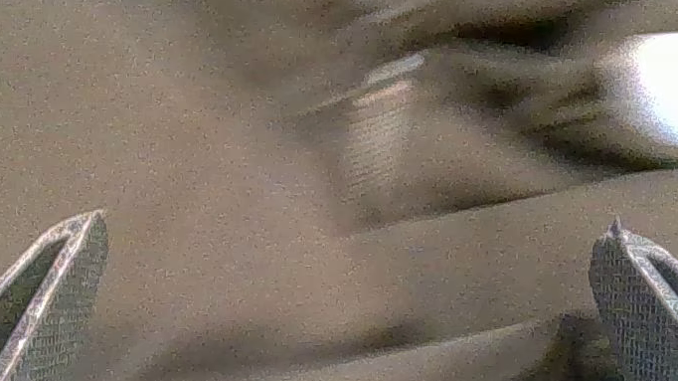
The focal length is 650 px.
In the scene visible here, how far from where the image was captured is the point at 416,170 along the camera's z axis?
0.334m

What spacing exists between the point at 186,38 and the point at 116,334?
143 mm

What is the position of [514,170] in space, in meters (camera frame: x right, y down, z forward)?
(0.091, -0.009, 0.346)

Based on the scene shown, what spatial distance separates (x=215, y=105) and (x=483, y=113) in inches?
5.45

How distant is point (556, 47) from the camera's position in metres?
0.342

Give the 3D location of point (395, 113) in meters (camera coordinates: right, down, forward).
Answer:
(0.028, -0.038, 0.335)

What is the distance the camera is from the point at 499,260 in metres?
0.329

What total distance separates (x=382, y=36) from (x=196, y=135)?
10.6cm

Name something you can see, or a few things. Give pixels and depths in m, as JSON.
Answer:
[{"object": "garment", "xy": [257, 372], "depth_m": 0.273}]

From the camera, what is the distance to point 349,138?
332 millimetres

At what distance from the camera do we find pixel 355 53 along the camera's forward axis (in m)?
0.334

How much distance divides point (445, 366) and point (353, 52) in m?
0.160

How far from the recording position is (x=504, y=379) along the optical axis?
28.1 centimetres

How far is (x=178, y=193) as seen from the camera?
292 millimetres

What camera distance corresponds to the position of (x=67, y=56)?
291 millimetres
